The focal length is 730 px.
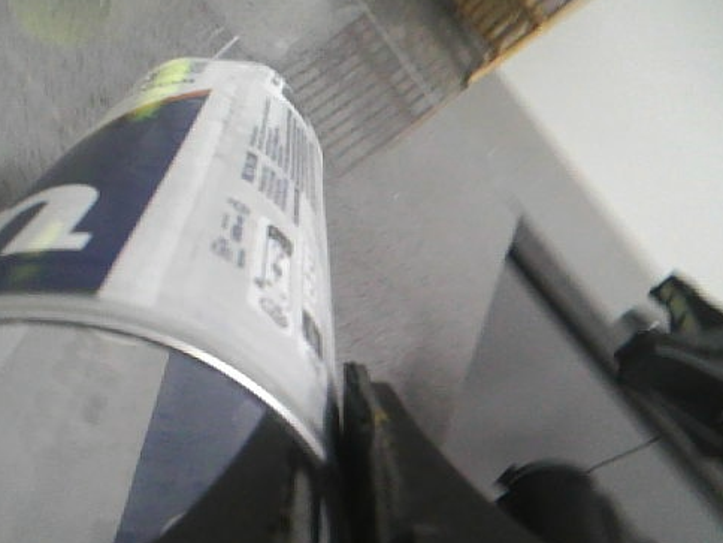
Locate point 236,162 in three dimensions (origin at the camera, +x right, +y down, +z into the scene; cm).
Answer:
(-2.5, -2.2, 14.4)

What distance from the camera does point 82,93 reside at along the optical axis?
0.386m

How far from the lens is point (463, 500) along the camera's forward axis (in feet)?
0.258

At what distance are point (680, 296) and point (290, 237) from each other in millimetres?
315

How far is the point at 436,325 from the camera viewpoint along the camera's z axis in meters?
0.617

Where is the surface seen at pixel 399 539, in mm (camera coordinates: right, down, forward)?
(4, 26, 73)

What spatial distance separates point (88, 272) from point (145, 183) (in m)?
0.033

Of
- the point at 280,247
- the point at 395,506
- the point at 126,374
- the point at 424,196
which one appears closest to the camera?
the point at 395,506

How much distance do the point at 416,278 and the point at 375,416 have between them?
20.90 inches

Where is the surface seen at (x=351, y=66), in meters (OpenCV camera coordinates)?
(-0.010, -0.213, 0.763)

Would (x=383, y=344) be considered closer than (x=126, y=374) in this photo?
No

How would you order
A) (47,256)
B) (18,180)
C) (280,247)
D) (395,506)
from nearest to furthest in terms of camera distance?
(395,506) < (47,256) < (280,247) < (18,180)

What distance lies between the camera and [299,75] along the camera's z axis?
63.7 cm

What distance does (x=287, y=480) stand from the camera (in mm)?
83

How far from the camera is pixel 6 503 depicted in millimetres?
133

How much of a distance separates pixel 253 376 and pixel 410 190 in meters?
0.655

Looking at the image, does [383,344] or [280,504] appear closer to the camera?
[280,504]

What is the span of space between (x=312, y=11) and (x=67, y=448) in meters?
0.673

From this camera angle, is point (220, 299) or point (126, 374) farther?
point (126, 374)

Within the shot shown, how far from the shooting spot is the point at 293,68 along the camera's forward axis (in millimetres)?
635

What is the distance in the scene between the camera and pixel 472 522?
74mm

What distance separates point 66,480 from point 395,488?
88 millimetres

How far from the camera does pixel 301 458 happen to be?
92 millimetres
